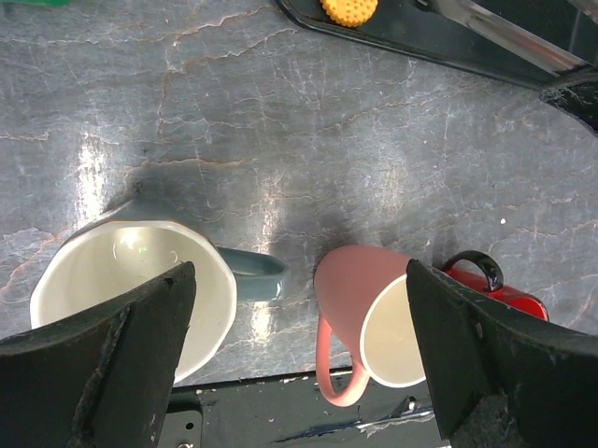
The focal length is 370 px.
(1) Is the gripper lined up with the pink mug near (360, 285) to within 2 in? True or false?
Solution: False.
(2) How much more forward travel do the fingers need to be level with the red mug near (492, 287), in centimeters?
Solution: Around 6.8 cm.
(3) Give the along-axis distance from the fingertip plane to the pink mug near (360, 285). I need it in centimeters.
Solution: Around 4.4 cm.
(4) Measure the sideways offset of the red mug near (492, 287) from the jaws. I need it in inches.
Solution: Right: 6.0 in.
